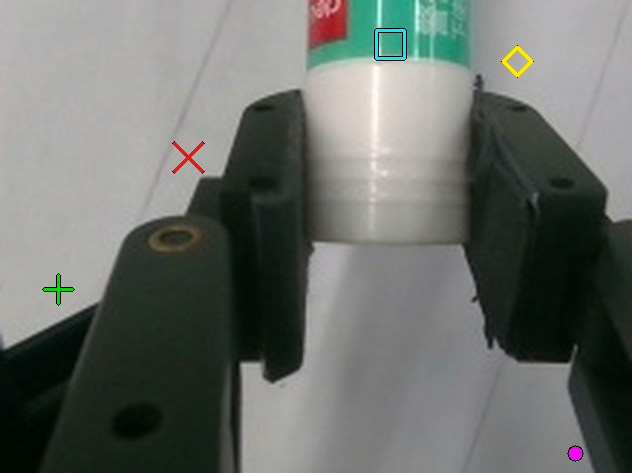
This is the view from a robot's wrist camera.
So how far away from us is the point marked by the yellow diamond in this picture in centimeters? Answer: Approximately 14.6 centimeters
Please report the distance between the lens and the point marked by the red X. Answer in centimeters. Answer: Approximately 15.5 centimeters
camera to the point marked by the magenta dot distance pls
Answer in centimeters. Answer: Approximately 13.8 centimeters
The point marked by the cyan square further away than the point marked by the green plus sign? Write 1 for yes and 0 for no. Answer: 0
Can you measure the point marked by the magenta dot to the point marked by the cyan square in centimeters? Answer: Approximately 10.1 centimeters
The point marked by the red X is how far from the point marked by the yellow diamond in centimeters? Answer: Approximately 8.3 centimeters
